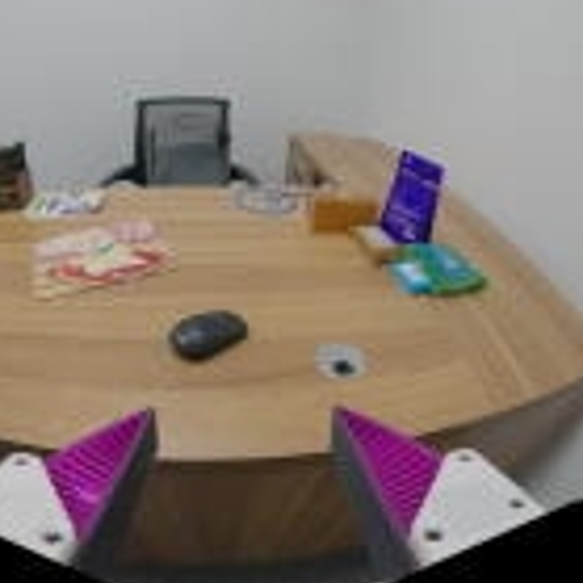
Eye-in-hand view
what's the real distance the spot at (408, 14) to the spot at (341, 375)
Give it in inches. 64.1
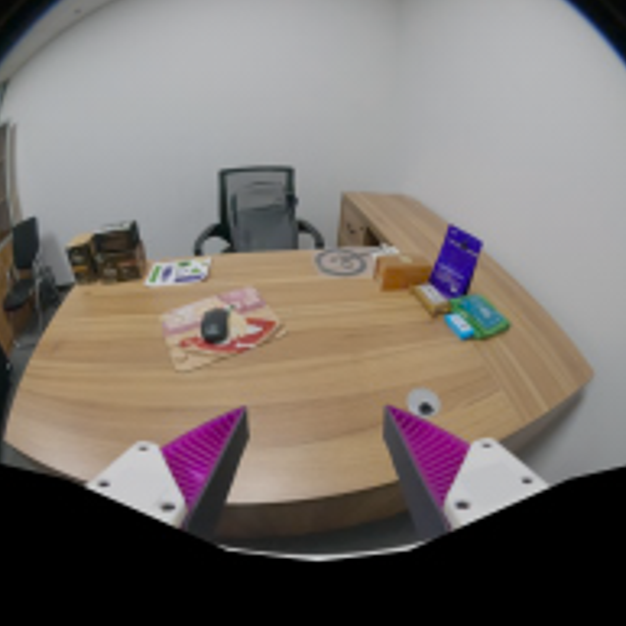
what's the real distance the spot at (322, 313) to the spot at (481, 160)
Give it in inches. 42.3
